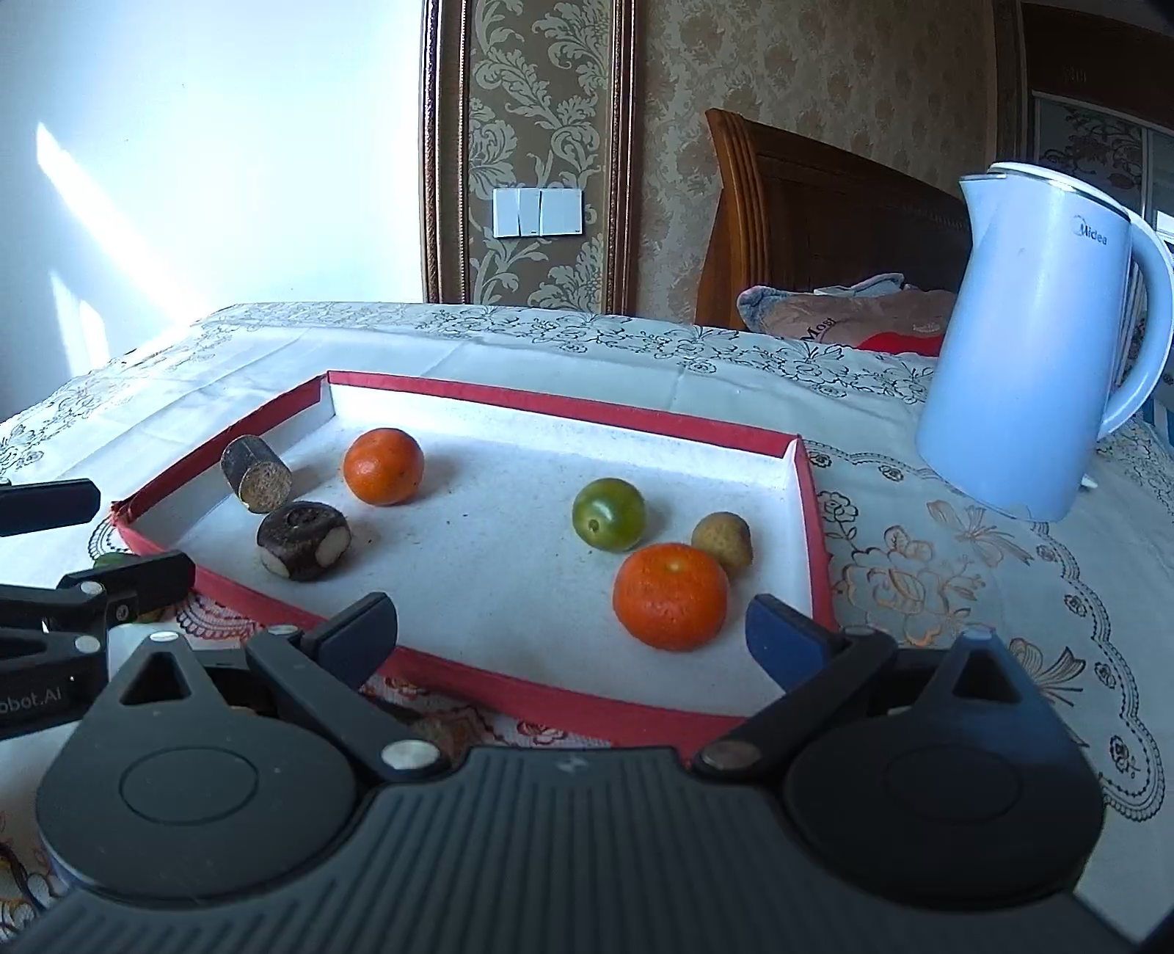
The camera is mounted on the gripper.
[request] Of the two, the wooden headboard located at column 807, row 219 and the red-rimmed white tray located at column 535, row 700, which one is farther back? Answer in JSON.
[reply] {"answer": "wooden headboard"}
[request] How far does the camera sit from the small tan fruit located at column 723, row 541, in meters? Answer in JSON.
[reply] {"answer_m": 0.223}
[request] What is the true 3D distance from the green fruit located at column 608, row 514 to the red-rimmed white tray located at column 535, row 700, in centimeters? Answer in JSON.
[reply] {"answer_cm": 9.9}
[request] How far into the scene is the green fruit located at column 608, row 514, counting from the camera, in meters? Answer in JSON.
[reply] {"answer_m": 0.236}
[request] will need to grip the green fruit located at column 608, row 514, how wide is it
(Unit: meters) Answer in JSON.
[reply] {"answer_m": 0.033}
